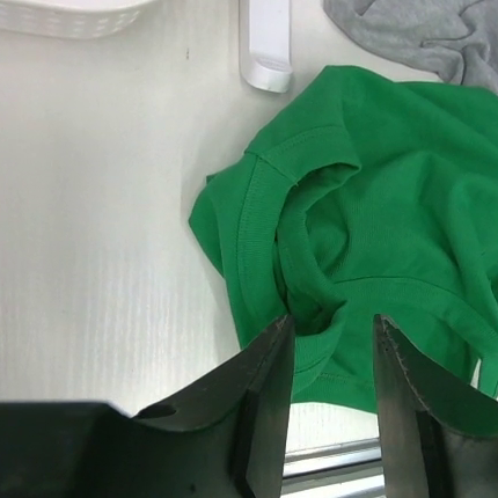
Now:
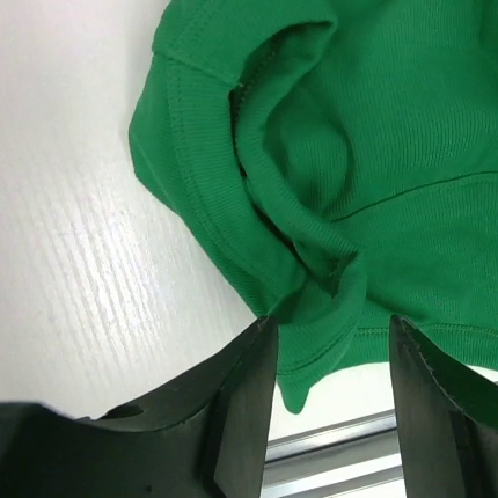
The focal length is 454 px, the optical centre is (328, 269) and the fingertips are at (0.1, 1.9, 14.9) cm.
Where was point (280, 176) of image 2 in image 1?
[308, 243]
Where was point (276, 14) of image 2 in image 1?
[332, 155]
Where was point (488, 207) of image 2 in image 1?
[407, 300]
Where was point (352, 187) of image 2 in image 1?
[339, 265]
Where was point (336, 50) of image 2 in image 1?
[351, 182]
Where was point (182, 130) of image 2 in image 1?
[252, 200]
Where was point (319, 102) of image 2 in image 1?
[333, 208]
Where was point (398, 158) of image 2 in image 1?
[369, 254]
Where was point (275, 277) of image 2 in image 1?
[266, 319]
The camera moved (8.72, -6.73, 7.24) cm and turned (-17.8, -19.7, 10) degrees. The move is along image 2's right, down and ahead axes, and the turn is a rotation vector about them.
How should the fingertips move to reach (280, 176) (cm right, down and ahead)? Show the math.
Same point in image 1: (308, 243)
Lens distortion: small
Without the rotation = (308, 243) rotated by (17.8, 19.7, -10) degrees = (455, 78)
Disparity in x = 455 - 280 = 175 px
Pixels from centre = 455 - 328 = 127 px
Depth = (focal length * move right - pixels from centre * move ahead) / disparity = (454 * 8.72 - 127 * 7.24) / 175 = (3958.88 - 919.48) / 175 = 3039.4 / 175 = 17.4 cm
Right of the camera = (x - centre x) * depth / focal length = (280 - 328) * 17.4 / 454 = -1.8 cm
Down from the camera = (y - centre y) * depth / focal length = (176 - 269) * 17.4 / 454 = -3.6 cm
Offset = (right, down, depth) - fingertips = (-1.8, -3.6, 17.4) - (0.1, 1.9, 14.9) = (-1.9, -5.5, 2.5) cm
Would the fingertips close on that exact spot? no
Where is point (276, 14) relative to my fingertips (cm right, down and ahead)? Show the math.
Same point in image 1: (332, 155)
Lens distortion: small
Without the rotation = (332, 155) rotated by (17.8, 19.7, -10) degrees = (469, -42)
Disparity in x = 469 - 276 = 193 px
Pixels from centre = 469 - 328 = 141 px
Depth = (focal length * move right - pixels from centre * move ahead) / disparity = (454 * 8.72 - 141 * 7.24) / 193 = (3958.88 - 1020.84) / 193 = 2938.04 / 193 = 15.2 cm
Right of the camera = (x - centre x) * depth / focal length = (276 - 328) * 15.2 / 454 = -1.7 cm
Down from the camera = (y - centre y) * depth / focal length = (14 - 269) * 15.2 / 454 = -8.5 cm
Offset = (right, down, depth) - fingertips = (-1.7, -8.5, 15.2) - (0.1, 1.9, 14.9) = (-1.8, -10.4, 0.3) cm
Would the fingertips close on that exact spot? no
